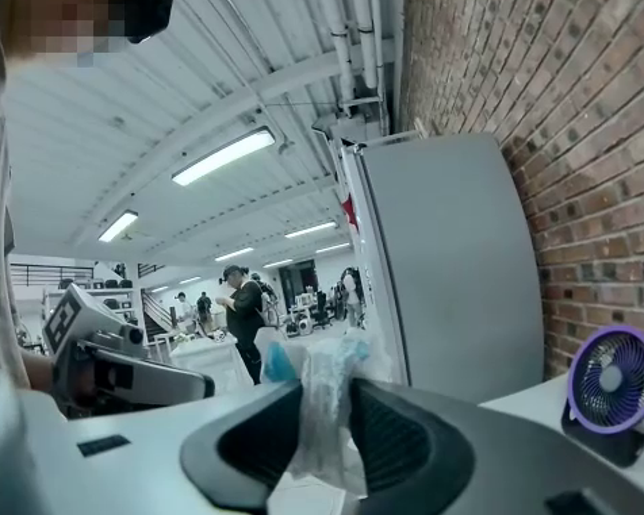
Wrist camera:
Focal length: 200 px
Query: Tell me how far it is between pixel column 459, row 365 and pixel column 475, row 123. (Unit: centimeters) Digits only.
Result: 95
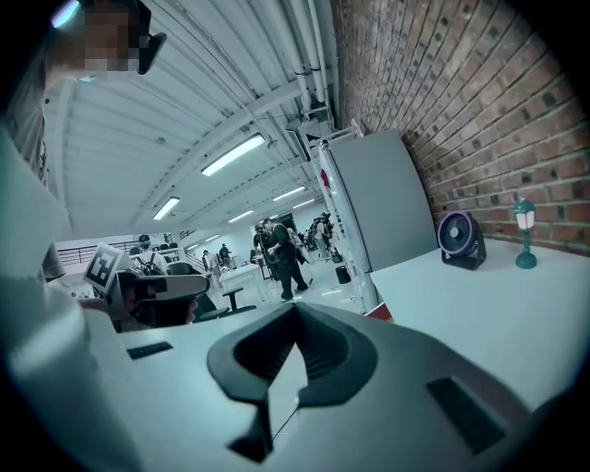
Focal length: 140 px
Query: Tell me how far it is between pixel column 228, row 166 and pixel column 302, row 155. (Unit: centimeters) Digits only.
Result: 158
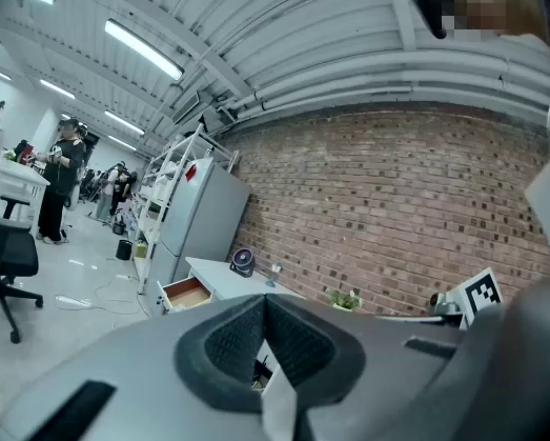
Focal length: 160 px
Query: Tell me how far it is between pixel column 117, row 187 and pixel column 143, row 209. (Unit: centimeters) Digits only.
Result: 205
